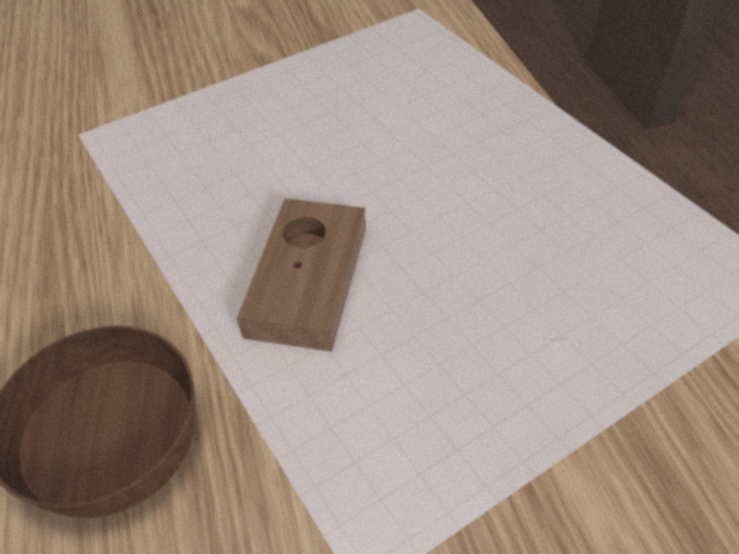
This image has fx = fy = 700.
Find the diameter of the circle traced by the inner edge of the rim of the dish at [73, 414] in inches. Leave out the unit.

3

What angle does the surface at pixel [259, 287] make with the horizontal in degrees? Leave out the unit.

0

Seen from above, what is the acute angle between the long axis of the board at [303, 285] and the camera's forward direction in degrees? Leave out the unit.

13

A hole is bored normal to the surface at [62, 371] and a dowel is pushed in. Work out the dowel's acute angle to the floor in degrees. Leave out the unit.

14

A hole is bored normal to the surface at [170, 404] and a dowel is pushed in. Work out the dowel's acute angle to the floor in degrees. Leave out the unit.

90

